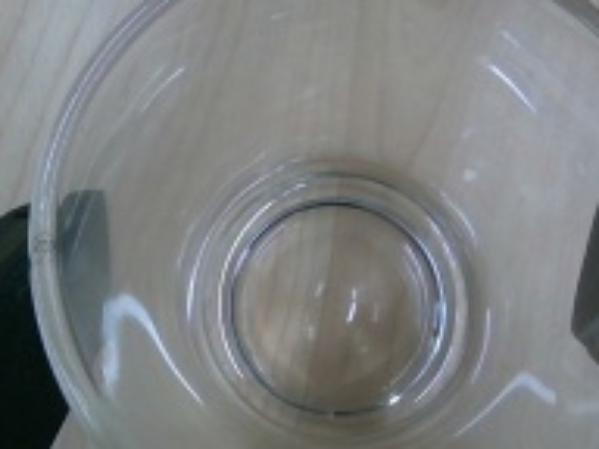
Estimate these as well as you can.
How far into the scene is the spot at (326, 369), counting from the camera?
A. 0.155 meters
B. 0.236 meters
-> A.
Depth of the spot at (216, 360) from the viewer?
A. 0.018 meters
B. 0.076 meters
C. 0.037 meters
D. 0.153 meters
-> D.
Measure the straight-line distance from the spot at (182, 403) to the spot at (216, 360). Report lengths in m.
-> 0.015 meters.
Between the spot at (404, 372) and the spot at (478, 441), how far is it, in m?
-> 0.023 meters.
Say the depth of the spot at (478, 441).
A. 0.139 meters
B. 0.038 meters
C. 0.020 meters
D. 0.072 meters
-> A.
